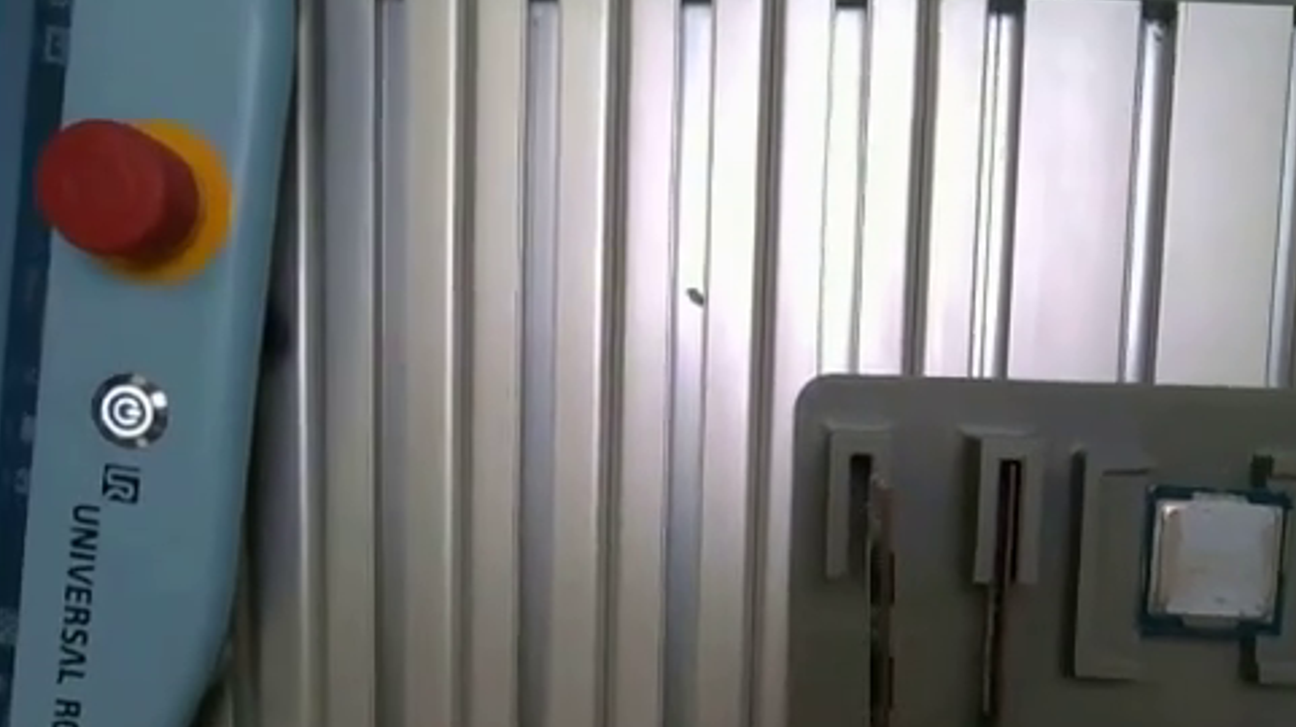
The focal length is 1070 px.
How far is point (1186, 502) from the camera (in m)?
0.261
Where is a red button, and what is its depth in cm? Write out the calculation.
Pixel: (117, 195)
Endpoints: (88, 252), (145, 136)
Apparent size = sqrt((145 - 88)^2 + (252 - 136)^2) = 129 px
True size ≈ 2.8 cm
Distance = focal length * true size / apparent size = 1070 * 2.8 / 129 = 23.2 cm
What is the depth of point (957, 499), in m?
0.271
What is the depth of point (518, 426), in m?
0.281
